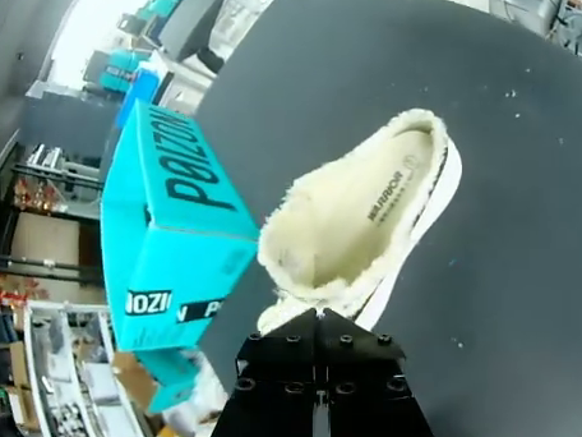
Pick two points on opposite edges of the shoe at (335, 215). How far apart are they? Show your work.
Real size ≈ 9.3 cm
Edges: (290, 188), (405, 258)
Size in pixels = √((405 - 290)² + (258 - 188)²) = 135 px
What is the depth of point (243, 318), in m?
0.360
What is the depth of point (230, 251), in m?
0.320
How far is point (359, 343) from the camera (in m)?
0.085
